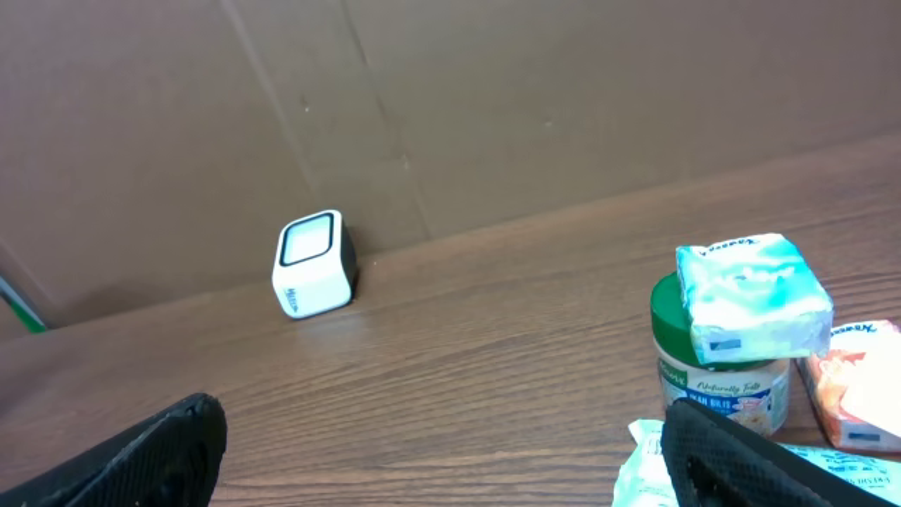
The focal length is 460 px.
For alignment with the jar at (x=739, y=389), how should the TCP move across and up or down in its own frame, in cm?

It's 14.0 cm to the right and 7.9 cm down in the gripper's frame.

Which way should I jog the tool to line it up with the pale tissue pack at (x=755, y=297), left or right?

Right, I think.

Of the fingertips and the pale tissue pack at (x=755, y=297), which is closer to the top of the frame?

The pale tissue pack at (x=755, y=297) is closer to the top edge than the fingertips.

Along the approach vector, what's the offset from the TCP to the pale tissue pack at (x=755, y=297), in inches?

I'd say 4.0 in.

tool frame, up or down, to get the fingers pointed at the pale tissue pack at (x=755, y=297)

Move the gripper down.

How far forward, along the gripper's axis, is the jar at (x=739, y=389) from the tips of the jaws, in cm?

9.9 cm forward.

